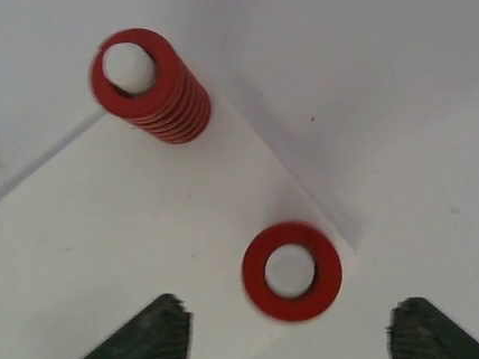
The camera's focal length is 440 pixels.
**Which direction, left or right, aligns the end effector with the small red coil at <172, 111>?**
Left

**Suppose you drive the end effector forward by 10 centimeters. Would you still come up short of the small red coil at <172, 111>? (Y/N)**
N

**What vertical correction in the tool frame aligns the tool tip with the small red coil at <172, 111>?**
Up: 2.3 centimeters

